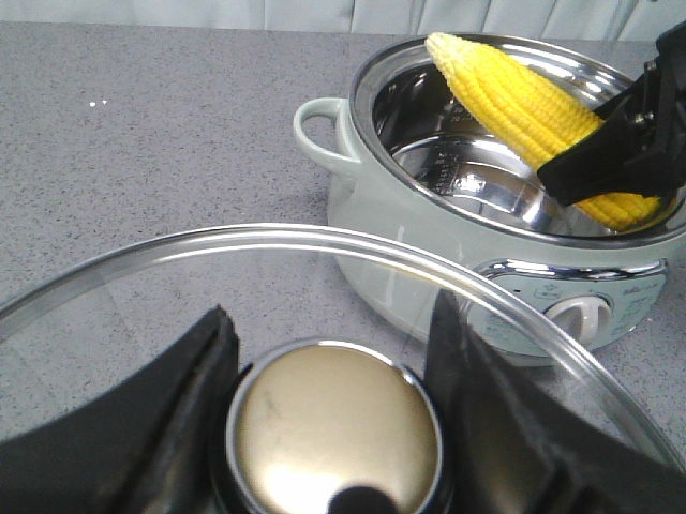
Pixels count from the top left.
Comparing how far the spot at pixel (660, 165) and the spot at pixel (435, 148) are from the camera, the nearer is the spot at pixel (660, 165).
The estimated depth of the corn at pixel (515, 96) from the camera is 32.4 cm.
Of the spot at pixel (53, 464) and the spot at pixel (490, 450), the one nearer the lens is the spot at pixel (53, 464).
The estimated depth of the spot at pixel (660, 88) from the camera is 25.6 cm.
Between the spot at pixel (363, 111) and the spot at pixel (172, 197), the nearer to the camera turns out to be the spot at pixel (363, 111).
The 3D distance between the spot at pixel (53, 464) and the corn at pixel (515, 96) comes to 31.6 cm.
